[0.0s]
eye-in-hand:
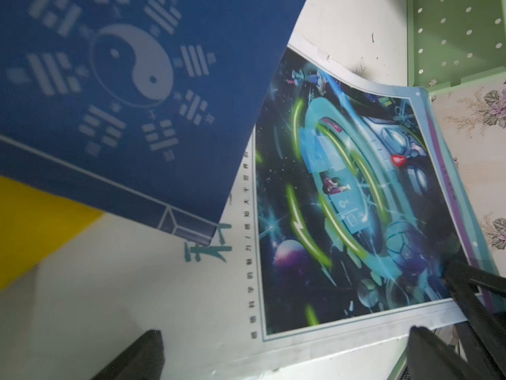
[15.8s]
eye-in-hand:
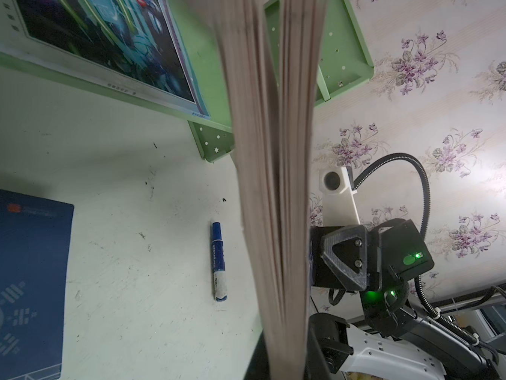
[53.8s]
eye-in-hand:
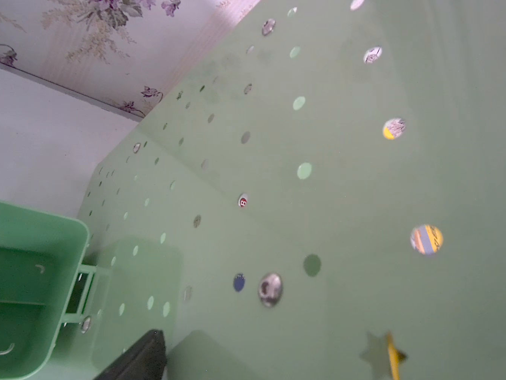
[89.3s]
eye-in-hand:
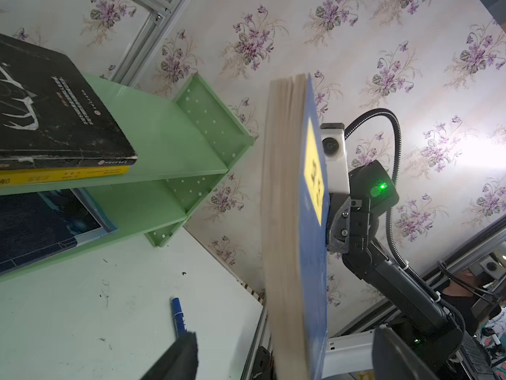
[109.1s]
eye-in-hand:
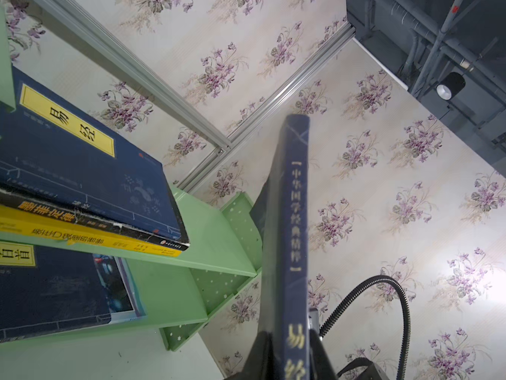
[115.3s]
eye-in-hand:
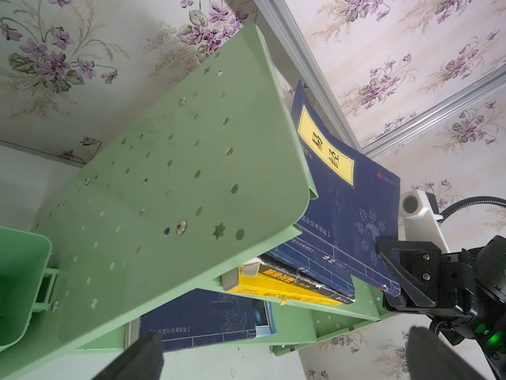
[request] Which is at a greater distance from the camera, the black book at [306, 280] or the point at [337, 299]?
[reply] point at [337, 299]
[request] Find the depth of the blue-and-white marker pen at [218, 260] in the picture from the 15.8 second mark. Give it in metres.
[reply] 0.438
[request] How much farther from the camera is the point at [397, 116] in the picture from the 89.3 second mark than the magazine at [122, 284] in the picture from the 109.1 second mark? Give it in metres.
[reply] 0.179
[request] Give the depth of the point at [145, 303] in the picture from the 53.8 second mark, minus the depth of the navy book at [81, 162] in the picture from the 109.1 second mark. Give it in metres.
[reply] -0.152
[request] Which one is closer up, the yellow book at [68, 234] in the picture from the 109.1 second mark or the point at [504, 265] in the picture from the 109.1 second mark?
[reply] yellow book at [68, 234] in the picture from the 109.1 second mark
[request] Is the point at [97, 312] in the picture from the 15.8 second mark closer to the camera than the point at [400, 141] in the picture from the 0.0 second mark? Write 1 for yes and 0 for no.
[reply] 0
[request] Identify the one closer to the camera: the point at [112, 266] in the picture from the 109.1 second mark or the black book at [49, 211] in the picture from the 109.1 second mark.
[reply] black book at [49, 211] in the picture from the 109.1 second mark
